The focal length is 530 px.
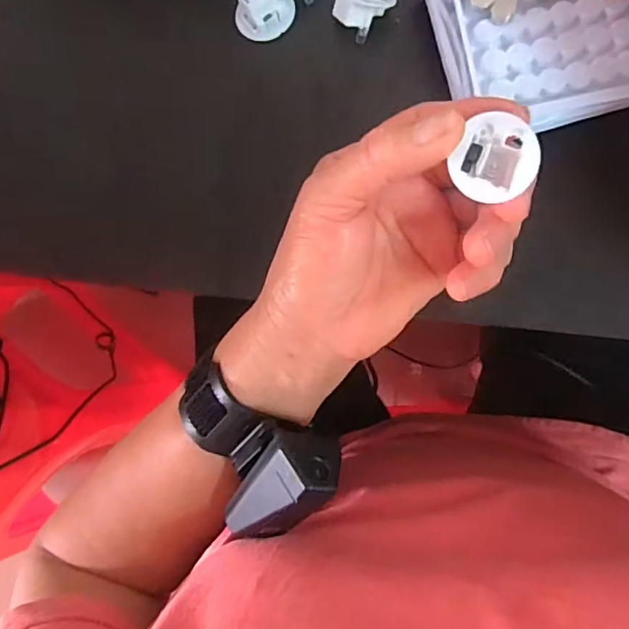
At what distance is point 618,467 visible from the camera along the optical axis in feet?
1.409

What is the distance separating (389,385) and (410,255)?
76.1 centimetres

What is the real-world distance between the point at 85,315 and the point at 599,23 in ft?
2.573

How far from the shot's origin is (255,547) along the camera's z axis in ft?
0.877

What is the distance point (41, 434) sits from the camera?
0.582 metres

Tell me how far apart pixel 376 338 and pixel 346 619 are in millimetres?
120

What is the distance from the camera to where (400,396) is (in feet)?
3.285

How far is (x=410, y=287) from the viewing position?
252mm

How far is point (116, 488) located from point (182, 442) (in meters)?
0.052

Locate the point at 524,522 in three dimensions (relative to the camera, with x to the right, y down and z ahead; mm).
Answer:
(106, 109, 290)

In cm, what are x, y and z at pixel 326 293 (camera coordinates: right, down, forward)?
(0.3, -0.9, 23.5)

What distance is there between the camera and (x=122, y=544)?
0.289 meters

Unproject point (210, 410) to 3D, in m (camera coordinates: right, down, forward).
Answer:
(-0.054, 0.048, 0.260)

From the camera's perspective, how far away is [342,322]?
0.797 feet

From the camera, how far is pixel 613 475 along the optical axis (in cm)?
42.8

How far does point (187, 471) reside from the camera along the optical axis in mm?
278

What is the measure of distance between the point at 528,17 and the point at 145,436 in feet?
0.942

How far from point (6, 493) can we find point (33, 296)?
36.3 centimetres
